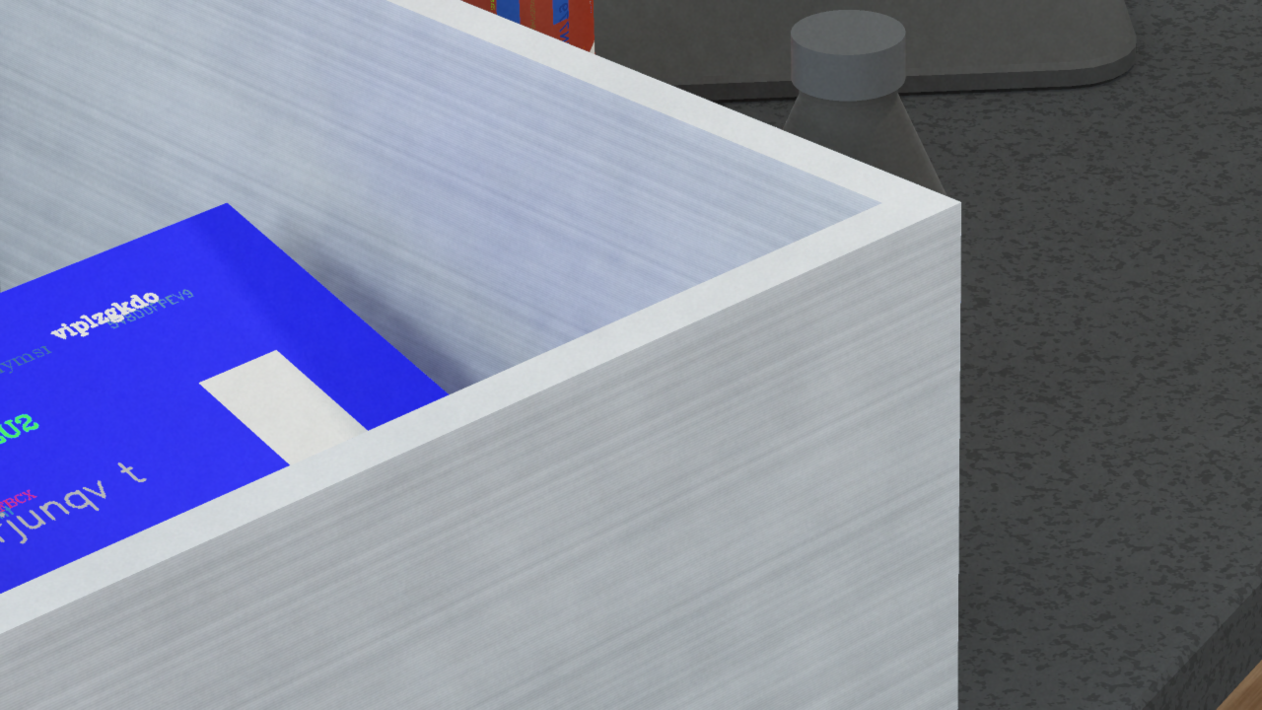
Input: What's the z-distance of point <120, 72> from the camera? No need to be exact.
Output: 1.4 m
Input: In this picture, how far from the camera is point <960, 659>? No need to be exact.
Output: 1.4 m
Input: Say the depth of point <1174, 294>. No need to be exact.
Output: 1.6 m
Input: Which lies at a shorter distance from the camera: point <697, 78> or point <219, 256>?
Output: point <219, 256>
